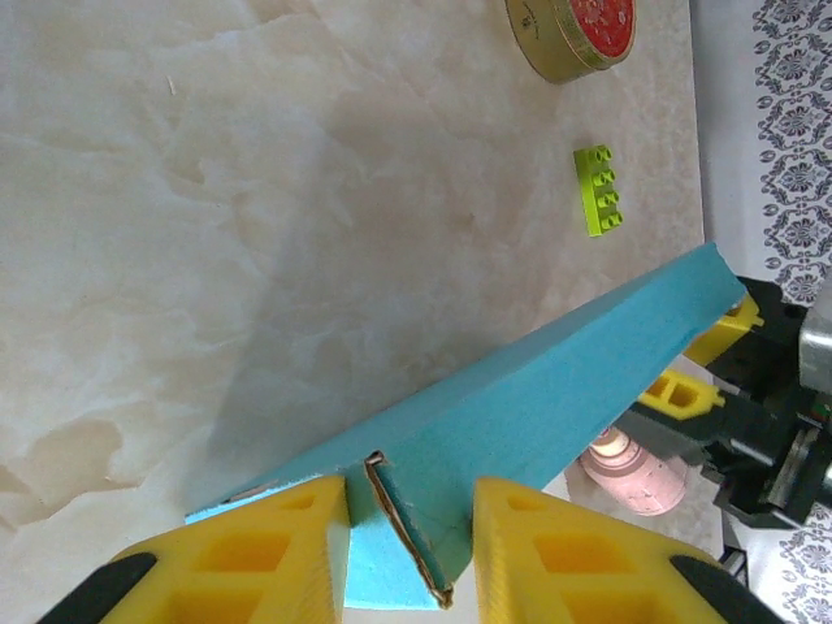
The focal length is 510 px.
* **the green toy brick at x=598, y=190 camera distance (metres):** 0.37
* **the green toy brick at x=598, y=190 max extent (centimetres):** 6
